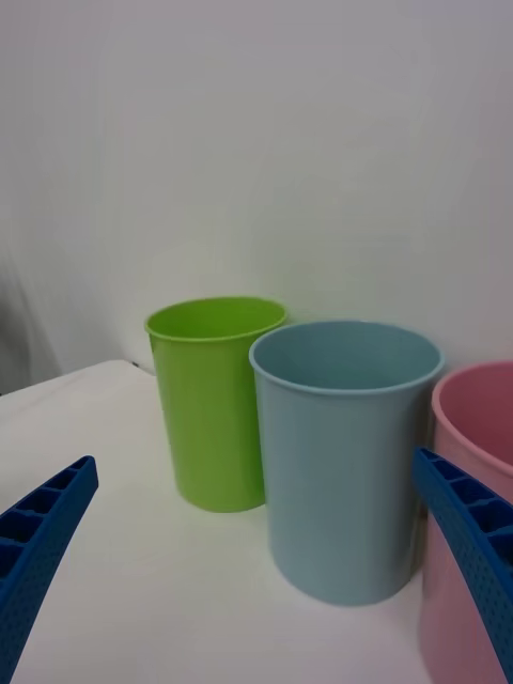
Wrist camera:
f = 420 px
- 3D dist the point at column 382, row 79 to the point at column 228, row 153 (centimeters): 22
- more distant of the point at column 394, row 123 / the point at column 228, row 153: point at column 228, row 153
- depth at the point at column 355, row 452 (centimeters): 31
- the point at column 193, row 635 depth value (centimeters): 36
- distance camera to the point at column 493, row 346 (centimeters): 37
